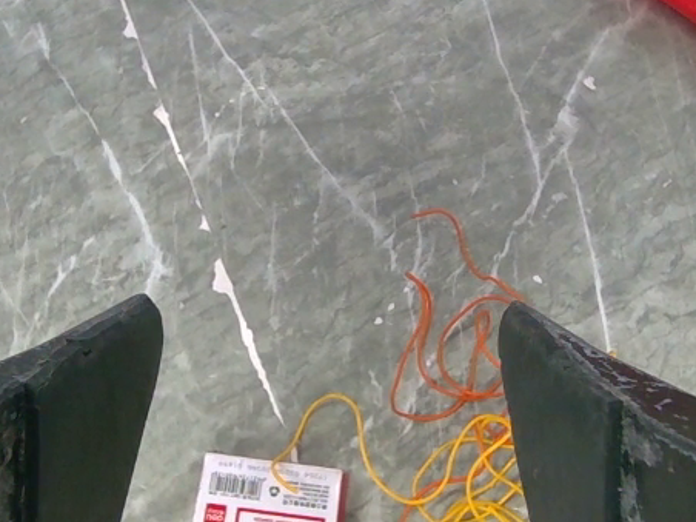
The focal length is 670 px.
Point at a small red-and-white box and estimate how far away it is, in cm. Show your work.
Position in the image: (250, 510)
Opposite edges: (199, 492), (344, 512)
Size in the image = √((344 − 199)² + (512 − 492)²) = 146 px
Physical size ≈ 7.1 cm
Distance from the camera = focal length × physical size / size in the image = 670 × 7.1 / 146 = 32.6 cm
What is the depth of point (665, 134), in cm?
41.4
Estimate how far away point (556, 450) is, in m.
0.107
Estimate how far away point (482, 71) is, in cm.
43.4
